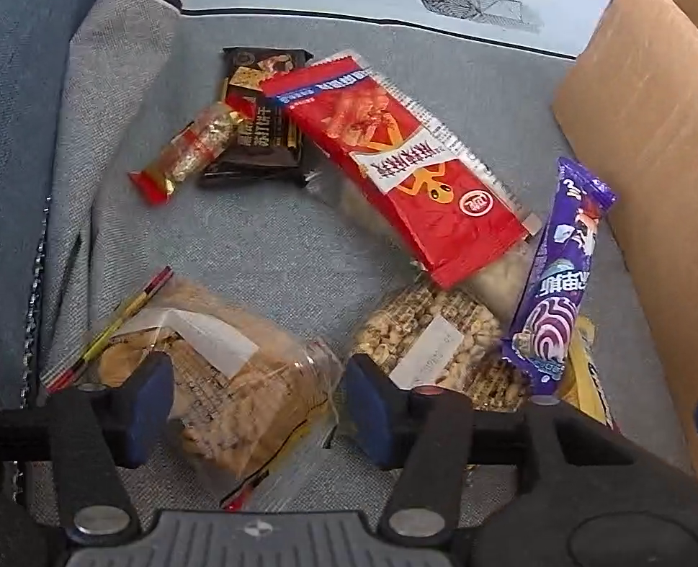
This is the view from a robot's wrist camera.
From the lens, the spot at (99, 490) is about 6cm away.
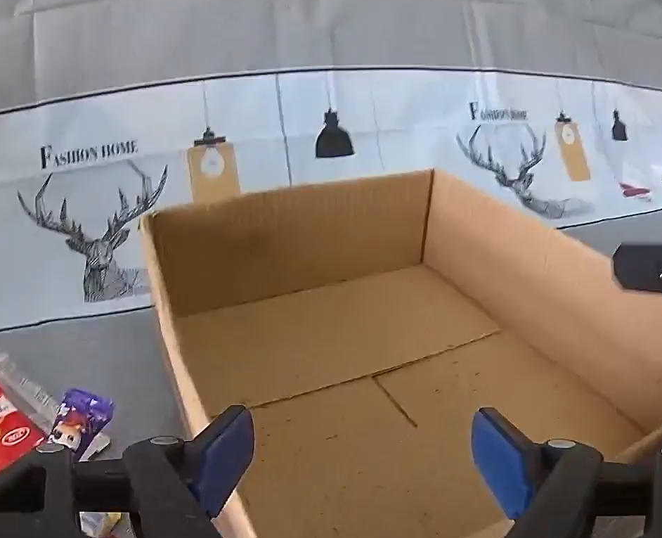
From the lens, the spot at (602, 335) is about 34cm away.
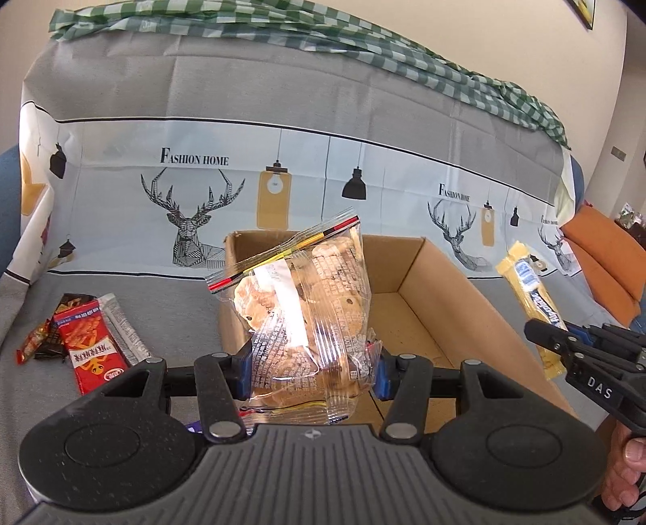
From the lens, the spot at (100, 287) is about 34cm away.
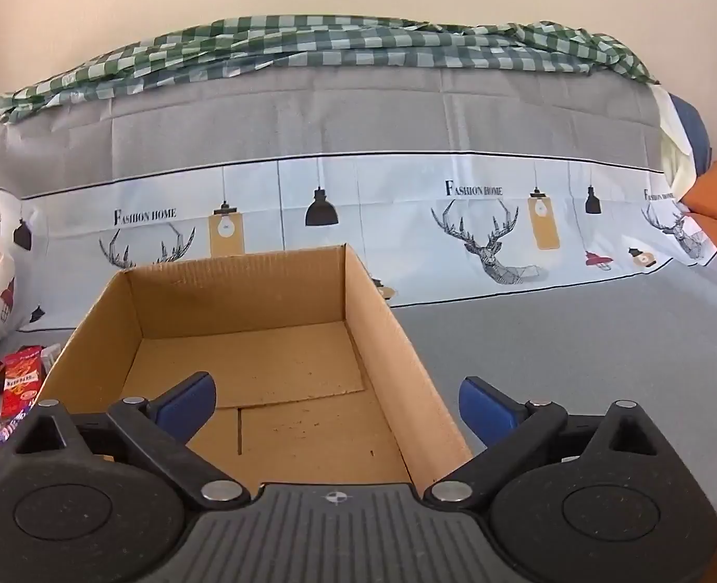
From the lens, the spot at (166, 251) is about 62cm away.
